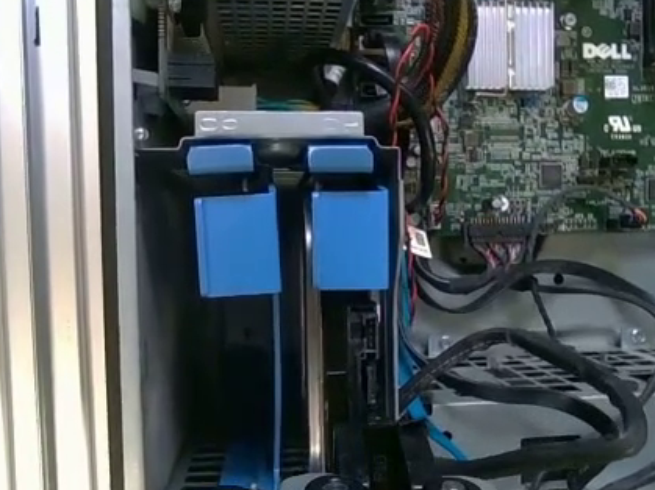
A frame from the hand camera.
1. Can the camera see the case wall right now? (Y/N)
Y
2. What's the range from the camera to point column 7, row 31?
300 mm
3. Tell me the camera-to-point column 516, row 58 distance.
305 mm
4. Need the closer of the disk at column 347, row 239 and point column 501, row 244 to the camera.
the disk at column 347, row 239
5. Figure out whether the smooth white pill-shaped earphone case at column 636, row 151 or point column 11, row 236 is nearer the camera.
smooth white pill-shaped earphone case not found
